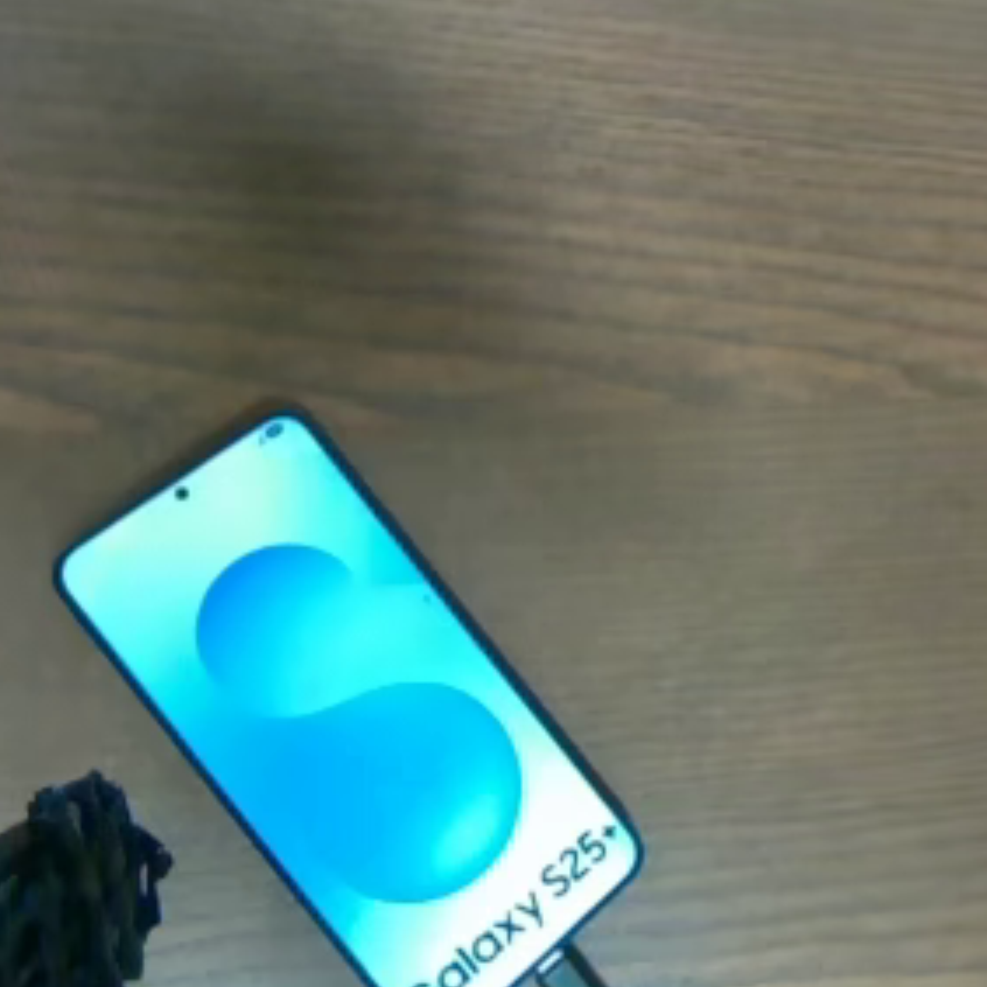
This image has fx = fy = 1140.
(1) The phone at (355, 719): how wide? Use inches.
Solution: 3.0
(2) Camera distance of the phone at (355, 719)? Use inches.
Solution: 11.4
